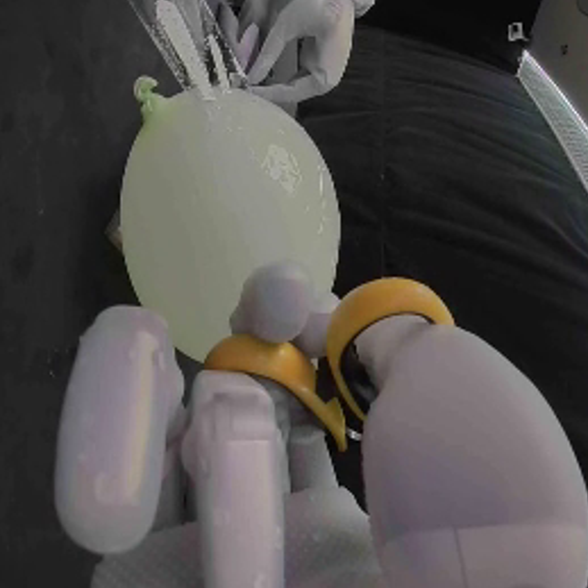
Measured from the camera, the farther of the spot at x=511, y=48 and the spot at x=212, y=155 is the spot at x=511, y=48.
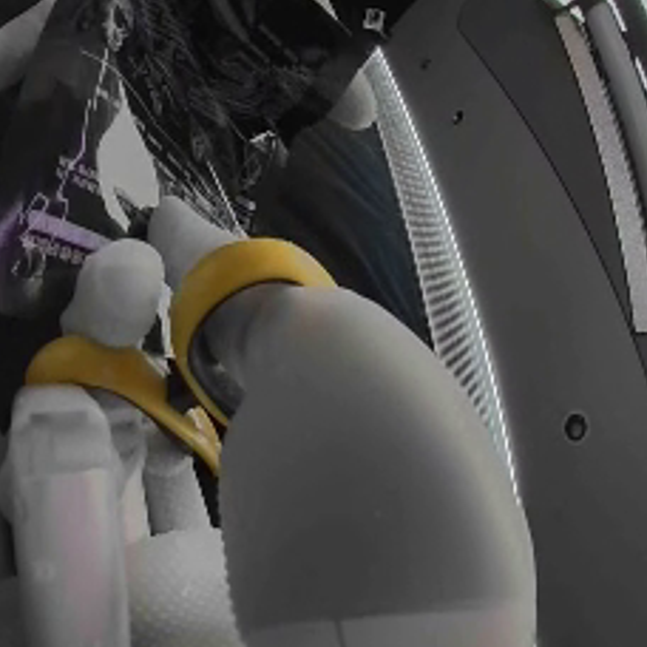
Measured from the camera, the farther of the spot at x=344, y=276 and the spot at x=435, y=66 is the spot at x=435, y=66.
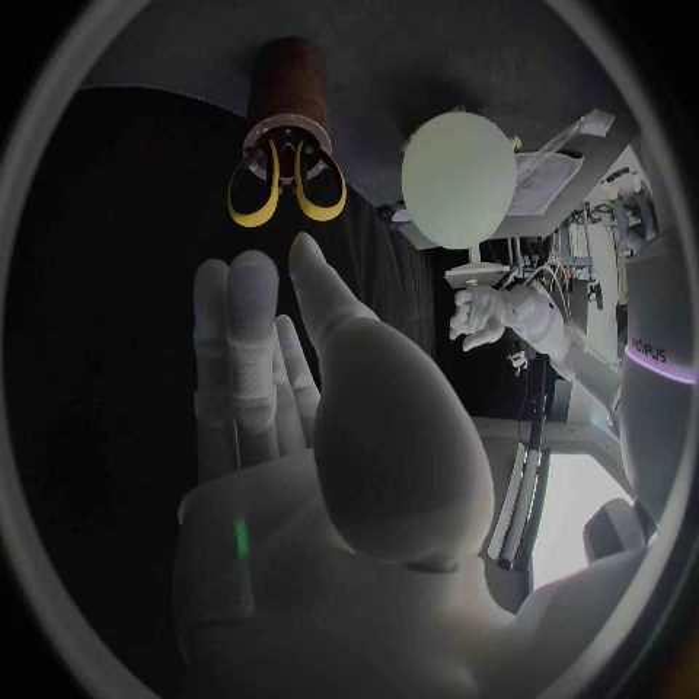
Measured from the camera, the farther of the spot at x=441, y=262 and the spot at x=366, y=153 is the spot at x=441, y=262.
